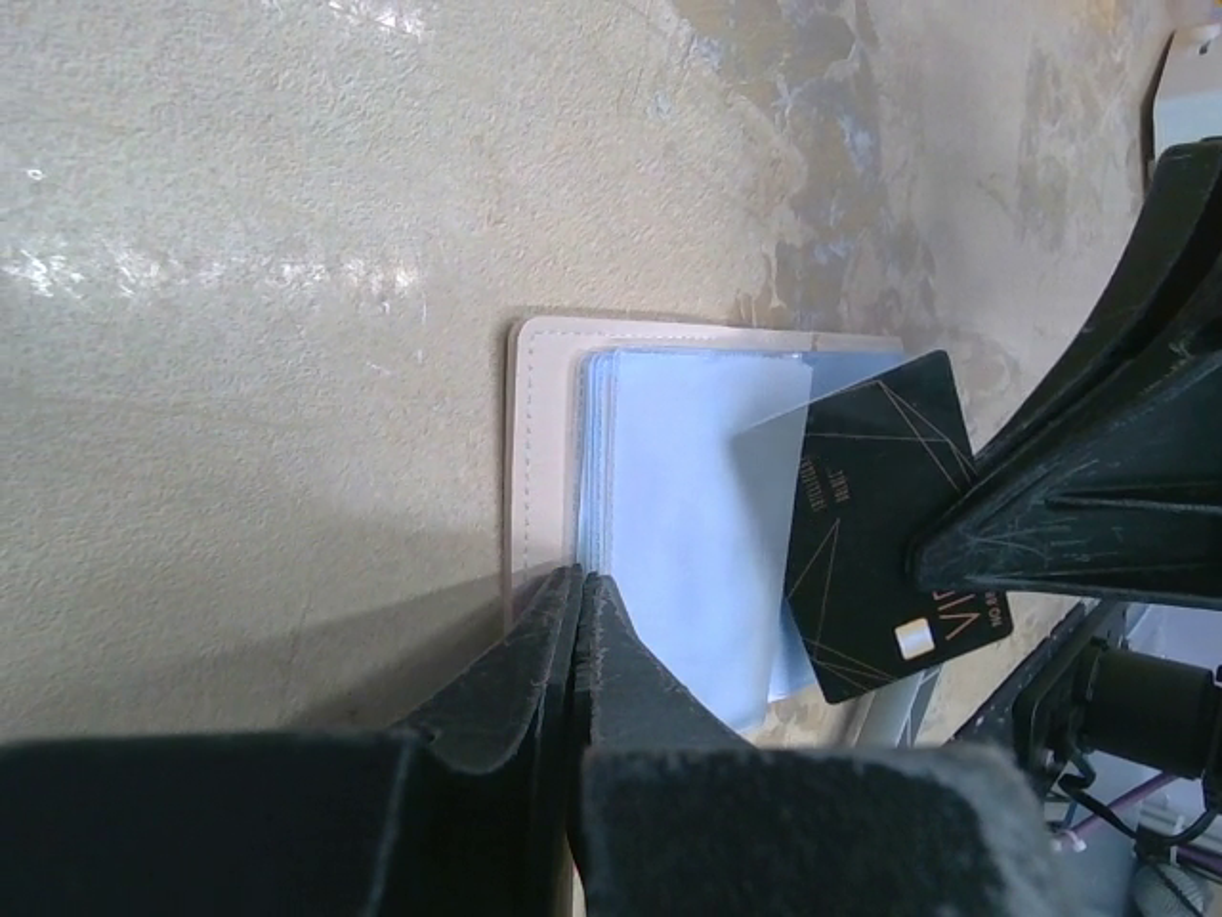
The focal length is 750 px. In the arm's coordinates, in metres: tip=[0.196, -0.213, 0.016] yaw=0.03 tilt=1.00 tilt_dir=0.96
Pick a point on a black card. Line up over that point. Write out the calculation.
Black card: at (884, 447)
Going straight down, the gripper lands at: (559, 581)
Gap right in the image ~ 0.076 m
Gap up in the image ~ 0.026 m
Image right, in the arm's axes = (cos(yaw), sin(yaw)) = (cos(0.03), sin(0.03)) = (1.000, 0.030)
Image up, in the arm's axes = (-sin(yaw), cos(yaw)) = (-0.030, 1.000)
Move = gap right * image right + gap up * image up = 0.076 * (1.000, 0.030) + 0.026 * (-0.030, 1.000) = (0.075, 0.028) m
Goal = tip + move = (0.196, -0.213) + (0.075, 0.028) = (0.271, -0.185) m
Distance to move = sqrt(0.075**2 + 0.028**2) = 0.080 m
Lined up to begin with (within 0.02 m)? 0.080 >= 0.02, so no
